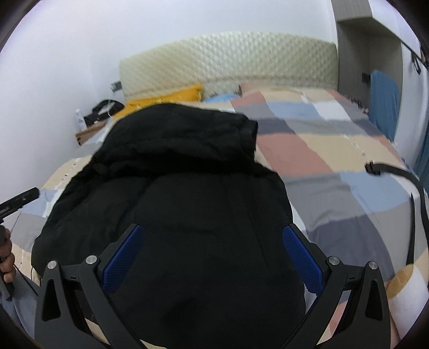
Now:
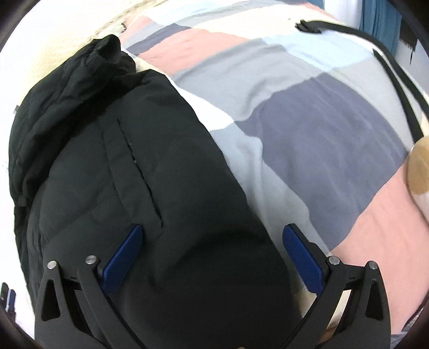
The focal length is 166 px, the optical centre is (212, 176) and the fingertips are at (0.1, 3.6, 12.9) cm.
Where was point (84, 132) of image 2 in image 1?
[204, 176]
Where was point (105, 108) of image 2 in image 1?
[230, 173]
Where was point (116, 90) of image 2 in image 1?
[243, 166]
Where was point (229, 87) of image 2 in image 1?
[310, 207]
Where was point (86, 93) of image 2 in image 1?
[228, 157]
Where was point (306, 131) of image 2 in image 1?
[337, 249]
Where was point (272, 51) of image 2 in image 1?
[342, 189]
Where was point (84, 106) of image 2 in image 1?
[217, 162]
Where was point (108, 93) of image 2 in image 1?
[237, 164]
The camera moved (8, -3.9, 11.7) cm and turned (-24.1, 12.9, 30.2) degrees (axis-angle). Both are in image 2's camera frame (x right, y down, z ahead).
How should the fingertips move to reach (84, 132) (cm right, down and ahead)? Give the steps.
In image 1: (204, 176)
Lens distortion: too large to triangulate
Estimated depth ~ 17.8 cm
Right of the camera ~ -18.4 cm
Down from the camera ~ -6.4 cm
Offset = (right, down, depth) - fingertips = (-18.4, -6.4, 17.8) - (0.1, 3.6, 12.9) = (-18.5, -10.0, 4.9) cm
Between the fingers? no
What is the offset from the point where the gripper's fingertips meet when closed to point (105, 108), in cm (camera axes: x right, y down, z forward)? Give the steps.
In image 1: (230, 173)
Lens distortion: too large to triangulate
Estimated depth ~ 19.0 cm
Right of the camera ~ -15.7 cm
Down from the camera ~ -10.0 cm
Offset = (right, down, depth) - fingertips = (-15.7, -10.0, 19.0) - (0.1, 3.6, 12.9) = (-15.8, -13.6, 6.1) cm
Between the fingers? no
